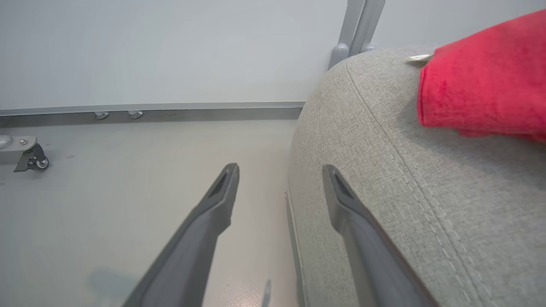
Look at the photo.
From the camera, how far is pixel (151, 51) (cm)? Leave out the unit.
45.1
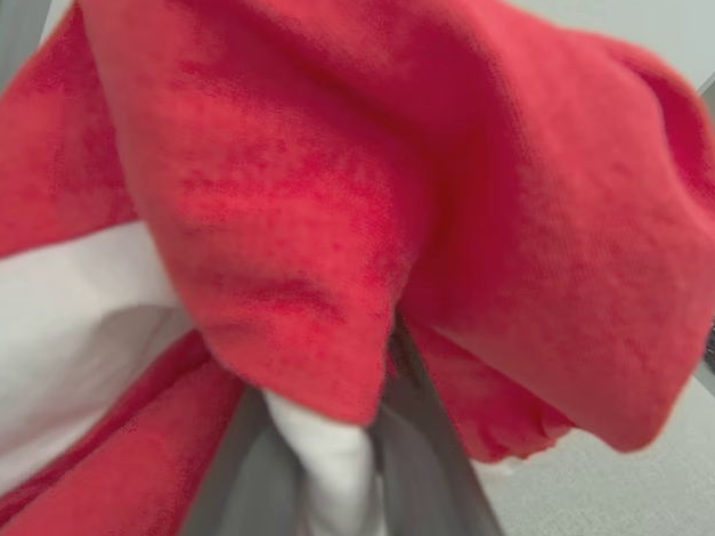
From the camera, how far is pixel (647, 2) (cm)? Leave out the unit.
74.4
